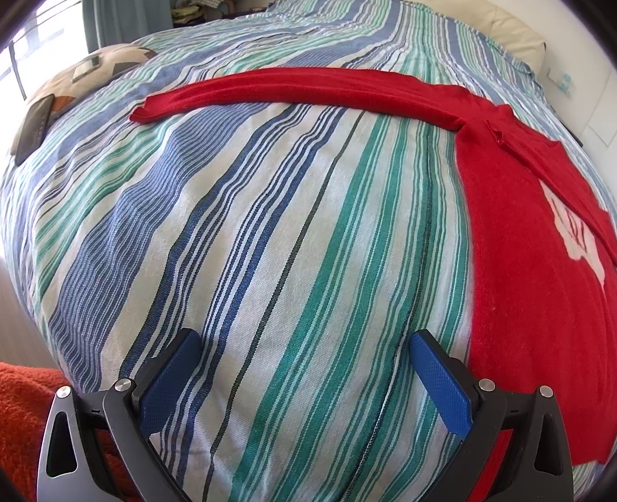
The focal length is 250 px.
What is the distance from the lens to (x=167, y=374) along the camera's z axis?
0.068 metres

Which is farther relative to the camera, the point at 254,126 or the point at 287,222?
the point at 254,126

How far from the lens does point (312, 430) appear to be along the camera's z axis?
0.251 ft

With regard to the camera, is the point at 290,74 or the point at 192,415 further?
the point at 290,74

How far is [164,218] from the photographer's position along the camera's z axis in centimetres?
11.5

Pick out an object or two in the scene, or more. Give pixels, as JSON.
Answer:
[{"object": "patterned cushion", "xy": [91, 70]}]

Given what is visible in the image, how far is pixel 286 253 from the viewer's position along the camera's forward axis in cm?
11.0

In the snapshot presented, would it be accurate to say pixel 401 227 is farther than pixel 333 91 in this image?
No

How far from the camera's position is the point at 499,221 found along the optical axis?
0.129 m

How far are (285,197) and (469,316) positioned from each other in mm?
111

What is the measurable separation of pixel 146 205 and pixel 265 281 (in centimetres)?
8.6

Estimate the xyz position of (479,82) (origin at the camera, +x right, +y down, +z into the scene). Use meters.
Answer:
(0.407, -0.405, 0.379)

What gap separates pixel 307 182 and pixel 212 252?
6.3 centimetres

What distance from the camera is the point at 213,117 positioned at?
0.536 ft

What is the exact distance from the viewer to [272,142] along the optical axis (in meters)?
0.149

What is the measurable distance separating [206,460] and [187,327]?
61 mm

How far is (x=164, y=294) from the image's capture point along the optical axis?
0.316ft

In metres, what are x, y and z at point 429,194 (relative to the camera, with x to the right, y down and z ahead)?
(0.075, -0.036, 0.139)
